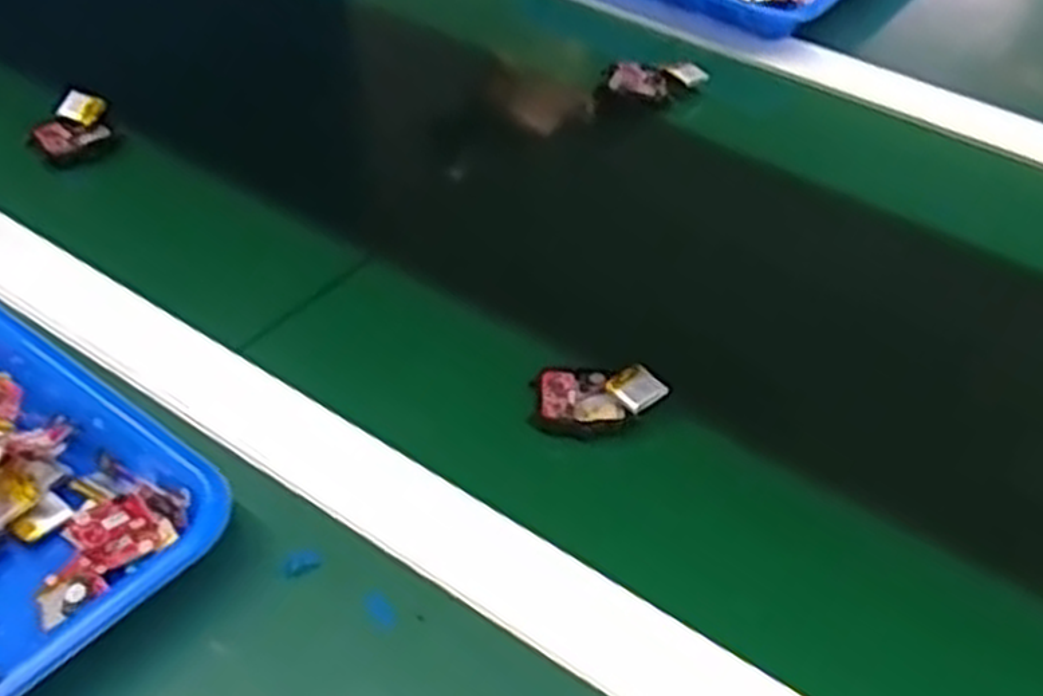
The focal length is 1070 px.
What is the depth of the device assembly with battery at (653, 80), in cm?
68.2
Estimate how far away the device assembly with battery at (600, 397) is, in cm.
48.9
